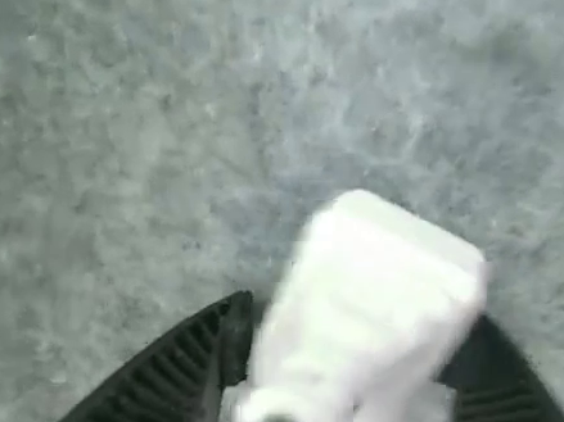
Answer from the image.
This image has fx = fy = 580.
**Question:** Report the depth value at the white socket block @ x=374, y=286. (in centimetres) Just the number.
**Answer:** 10.0

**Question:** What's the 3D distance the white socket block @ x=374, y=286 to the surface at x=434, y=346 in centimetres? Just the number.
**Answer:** 1.5

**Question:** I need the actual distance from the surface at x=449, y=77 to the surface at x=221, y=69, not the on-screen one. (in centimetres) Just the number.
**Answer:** 4.0

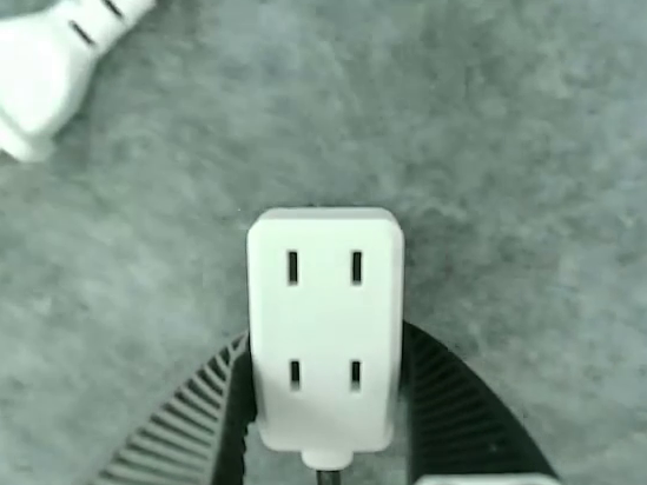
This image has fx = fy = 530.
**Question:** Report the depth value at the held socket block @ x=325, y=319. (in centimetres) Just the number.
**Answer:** 10.0

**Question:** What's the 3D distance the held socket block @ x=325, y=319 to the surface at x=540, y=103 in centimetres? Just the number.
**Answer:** 6.8

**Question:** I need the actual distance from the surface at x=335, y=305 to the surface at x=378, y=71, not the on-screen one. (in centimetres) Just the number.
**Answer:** 5.1

